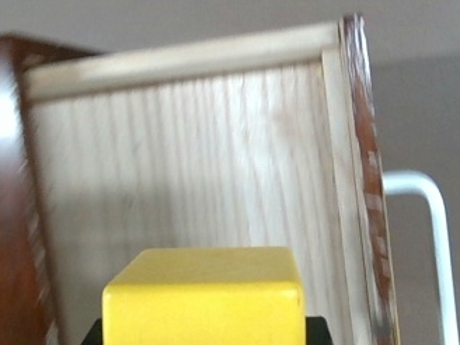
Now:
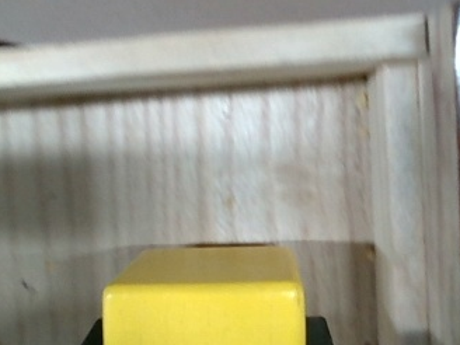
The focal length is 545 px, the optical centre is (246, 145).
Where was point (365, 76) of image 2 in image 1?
[319, 58]
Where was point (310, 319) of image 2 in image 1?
on the gripper
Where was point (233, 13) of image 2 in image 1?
[242, 24]
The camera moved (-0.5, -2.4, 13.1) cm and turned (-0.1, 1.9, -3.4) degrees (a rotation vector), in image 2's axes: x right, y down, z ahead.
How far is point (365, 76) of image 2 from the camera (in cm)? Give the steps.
Same point in image 1: (319, 58)
Lens distortion: small
With the camera's turn undone = (319, 58) rotated by (0.1, -1.9, 3.4) degrees = (306, 61)
Disparity in x = 306 - 365 = -59 px
Pixels from centre = 306 - 246 = 60 px
Depth = (focal length * move right - pixels from centre * move ahead) / disparity = (545 * (-0.5) - 60 * 13.1) / (-59) = (-272.5 - 786) / (-59) = -1058.5 / (-59) = 17.9 cm
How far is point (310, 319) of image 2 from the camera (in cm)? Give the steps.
Same point in image 1: it moves with the camera, so can't triangulate
Depth: about 15.4 cm
